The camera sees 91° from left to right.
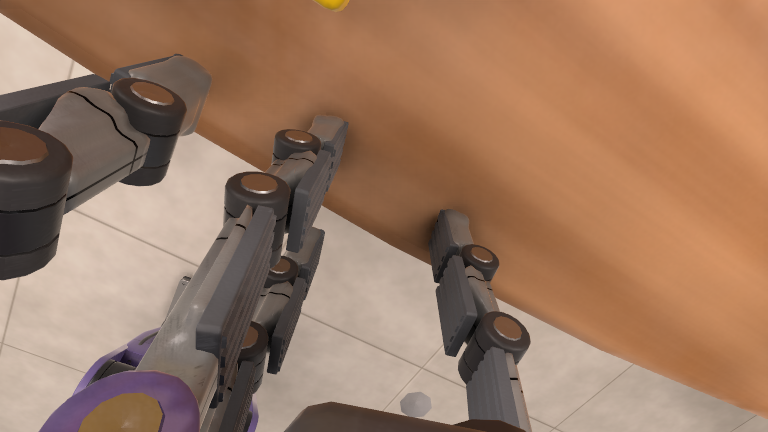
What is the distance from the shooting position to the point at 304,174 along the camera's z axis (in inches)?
4.10

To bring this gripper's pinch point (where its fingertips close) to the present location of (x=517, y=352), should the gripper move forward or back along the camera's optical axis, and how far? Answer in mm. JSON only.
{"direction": "back", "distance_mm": 50}

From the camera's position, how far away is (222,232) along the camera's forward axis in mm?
80

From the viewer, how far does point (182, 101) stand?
3.57 inches

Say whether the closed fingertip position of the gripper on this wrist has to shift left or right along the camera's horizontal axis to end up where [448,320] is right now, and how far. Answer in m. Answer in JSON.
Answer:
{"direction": "right", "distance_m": 0.022}

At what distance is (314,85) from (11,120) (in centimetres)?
9.4

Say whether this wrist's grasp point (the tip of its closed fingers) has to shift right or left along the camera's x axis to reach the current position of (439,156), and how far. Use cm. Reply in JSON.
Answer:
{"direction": "right", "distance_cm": 2.4}

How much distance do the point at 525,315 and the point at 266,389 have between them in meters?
0.90

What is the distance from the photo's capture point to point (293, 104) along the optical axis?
0.15 m

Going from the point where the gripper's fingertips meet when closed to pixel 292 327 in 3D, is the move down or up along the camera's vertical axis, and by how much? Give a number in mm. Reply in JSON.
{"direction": "down", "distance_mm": 32}

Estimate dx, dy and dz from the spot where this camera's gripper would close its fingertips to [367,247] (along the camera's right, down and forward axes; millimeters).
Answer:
(-45, 80, 899)

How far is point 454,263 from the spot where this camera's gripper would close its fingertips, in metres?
0.03

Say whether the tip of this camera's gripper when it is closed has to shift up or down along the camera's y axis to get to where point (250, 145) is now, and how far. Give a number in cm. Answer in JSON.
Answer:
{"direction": "up", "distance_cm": 3.7}

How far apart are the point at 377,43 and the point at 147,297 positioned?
1.24 meters

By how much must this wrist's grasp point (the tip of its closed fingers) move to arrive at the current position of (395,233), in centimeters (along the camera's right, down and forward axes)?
(0.6, 0.0, 1.9)

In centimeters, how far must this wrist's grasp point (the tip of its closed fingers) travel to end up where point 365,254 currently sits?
91.6

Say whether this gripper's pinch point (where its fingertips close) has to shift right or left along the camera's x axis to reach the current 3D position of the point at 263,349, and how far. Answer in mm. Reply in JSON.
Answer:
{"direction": "left", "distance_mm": 36}

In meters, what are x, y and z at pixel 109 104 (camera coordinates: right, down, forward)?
(-0.057, -0.023, 0.078)

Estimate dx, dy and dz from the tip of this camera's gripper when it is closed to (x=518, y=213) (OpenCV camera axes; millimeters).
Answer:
(61, -10, 14)

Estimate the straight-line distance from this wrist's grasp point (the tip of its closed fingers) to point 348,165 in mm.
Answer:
33
